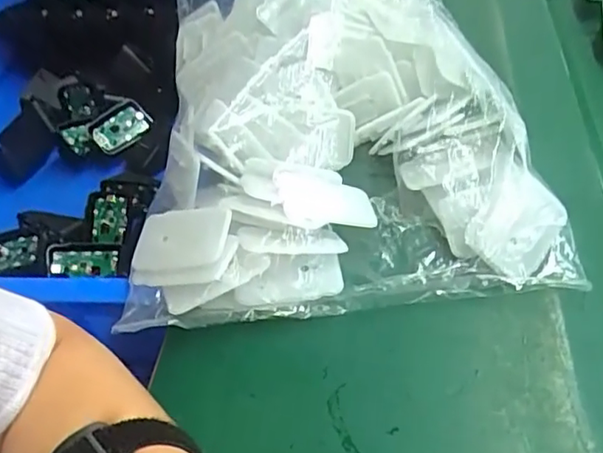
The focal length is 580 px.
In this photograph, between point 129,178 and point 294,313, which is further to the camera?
point 129,178

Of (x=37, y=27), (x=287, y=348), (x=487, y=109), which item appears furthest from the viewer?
(x=37, y=27)

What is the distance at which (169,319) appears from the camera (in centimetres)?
35.2

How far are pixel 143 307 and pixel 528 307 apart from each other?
24.1cm

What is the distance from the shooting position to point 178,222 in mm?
379

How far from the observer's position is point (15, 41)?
2.380ft

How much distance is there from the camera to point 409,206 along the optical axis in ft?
1.330

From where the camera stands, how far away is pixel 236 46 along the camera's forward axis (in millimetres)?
470

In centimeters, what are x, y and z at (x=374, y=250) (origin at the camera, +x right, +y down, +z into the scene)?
(5.1, 1.6, 39.5)

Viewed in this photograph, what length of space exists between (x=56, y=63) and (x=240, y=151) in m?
0.439

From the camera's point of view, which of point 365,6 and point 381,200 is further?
point 365,6

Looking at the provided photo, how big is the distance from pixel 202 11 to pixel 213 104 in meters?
0.146

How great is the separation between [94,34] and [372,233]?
51.5 centimetres

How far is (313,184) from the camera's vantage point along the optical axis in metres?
0.379

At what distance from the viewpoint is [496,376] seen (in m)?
0.321

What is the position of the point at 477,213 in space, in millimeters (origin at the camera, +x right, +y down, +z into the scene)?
(113, -9, 363)

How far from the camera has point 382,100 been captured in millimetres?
443

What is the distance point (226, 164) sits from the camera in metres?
0.400

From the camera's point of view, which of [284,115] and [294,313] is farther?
[284,115]

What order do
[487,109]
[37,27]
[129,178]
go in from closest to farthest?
[487,109] < [129,178] < [37,27]

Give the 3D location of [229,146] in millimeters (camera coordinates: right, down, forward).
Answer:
(-48, -53, 392)

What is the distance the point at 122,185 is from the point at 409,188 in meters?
0.315

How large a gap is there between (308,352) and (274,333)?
25mm
